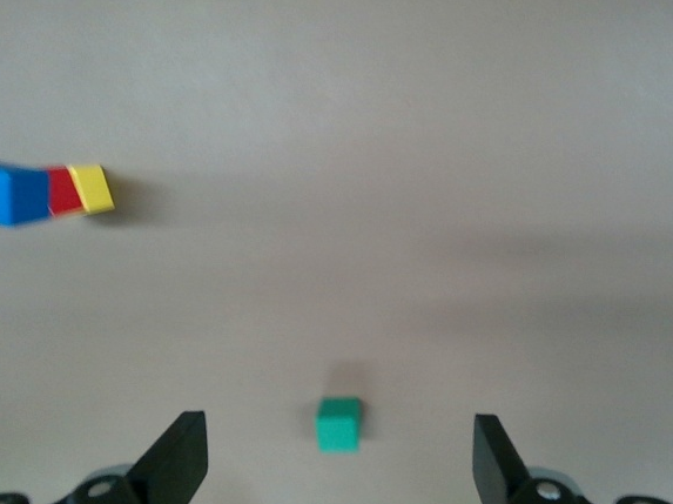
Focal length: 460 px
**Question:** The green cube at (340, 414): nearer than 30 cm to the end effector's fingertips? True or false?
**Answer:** False.

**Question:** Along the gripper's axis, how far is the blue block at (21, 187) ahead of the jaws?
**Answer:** Roughly 26.6 cm.

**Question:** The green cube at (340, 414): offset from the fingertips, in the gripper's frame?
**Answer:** It's 3.0 cm left, 17.8 cm down and 38.5 cm forward in the gripper's frame.

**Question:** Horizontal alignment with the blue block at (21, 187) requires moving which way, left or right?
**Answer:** Looks like left.

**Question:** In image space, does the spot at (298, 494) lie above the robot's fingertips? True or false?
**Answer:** False.

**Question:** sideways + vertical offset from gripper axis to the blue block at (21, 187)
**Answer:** It's 31.2 cm left and 9.7 cm up.

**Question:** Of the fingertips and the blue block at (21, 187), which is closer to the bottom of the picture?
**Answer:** The fingertips are closer to the bottom edge than the blue block at (21, 187).

